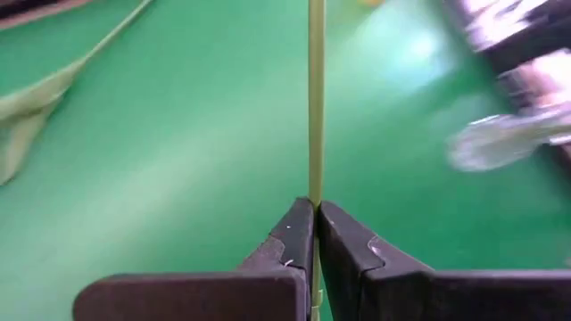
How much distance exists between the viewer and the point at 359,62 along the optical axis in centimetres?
40.7

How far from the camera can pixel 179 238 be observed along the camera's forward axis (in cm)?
27.1

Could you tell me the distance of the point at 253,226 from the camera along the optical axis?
0.986 ft

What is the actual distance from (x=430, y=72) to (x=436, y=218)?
0.759 feet

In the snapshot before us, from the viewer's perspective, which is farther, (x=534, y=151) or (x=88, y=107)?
(x=534, y=151)

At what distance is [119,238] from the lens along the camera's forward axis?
0.25 m

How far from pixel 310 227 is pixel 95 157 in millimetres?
256

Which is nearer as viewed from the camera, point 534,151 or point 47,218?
point 47,218

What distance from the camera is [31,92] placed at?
0.821 feet

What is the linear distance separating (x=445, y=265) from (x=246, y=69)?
0.36 m

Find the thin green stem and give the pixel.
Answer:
(314, 178)

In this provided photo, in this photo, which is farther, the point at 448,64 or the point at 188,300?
the point at 448,64

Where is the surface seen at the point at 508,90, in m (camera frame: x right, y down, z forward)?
(0.406, -0.135, 0.529)

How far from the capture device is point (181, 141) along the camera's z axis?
0.29 metres

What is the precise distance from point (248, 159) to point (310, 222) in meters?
0.24

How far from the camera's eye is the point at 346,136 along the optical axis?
0.37 meters

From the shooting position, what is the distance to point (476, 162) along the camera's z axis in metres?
0.42

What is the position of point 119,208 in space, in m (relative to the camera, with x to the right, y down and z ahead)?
(-0.152, 0.040, 0.258)
